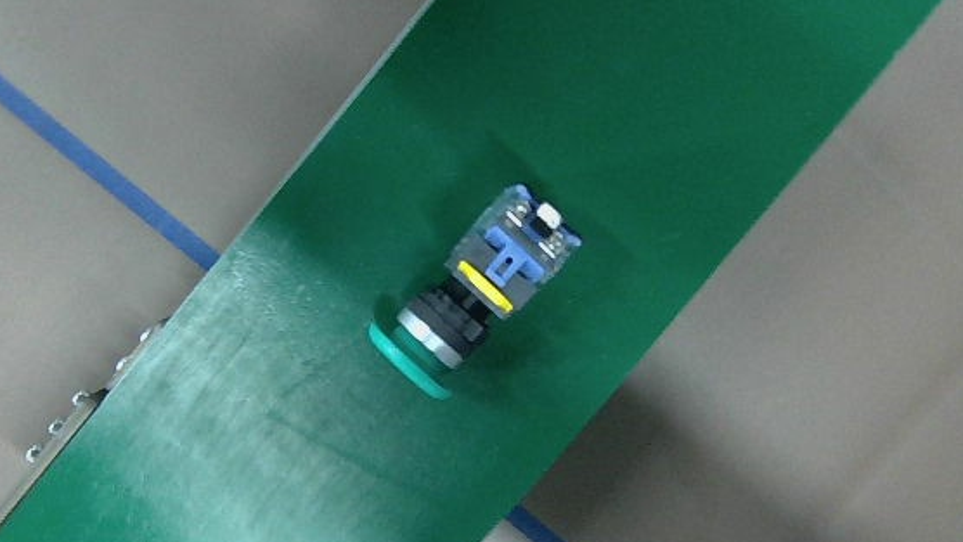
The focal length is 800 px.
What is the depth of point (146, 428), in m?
0.307
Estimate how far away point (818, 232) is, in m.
0.387
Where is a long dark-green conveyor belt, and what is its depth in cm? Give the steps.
Position in the image: (643, 63)
Edge pixels: (344, 111), (639, 355)
Size in the image = √((639 − 344)² + (355 − 111)²) = 383 px
Real size ≈ 14.6 cm
Distance from the camera = focal length × real size / size in the image = 800 × 14.6 / 383 = 30.5 cm
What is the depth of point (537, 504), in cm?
39.6
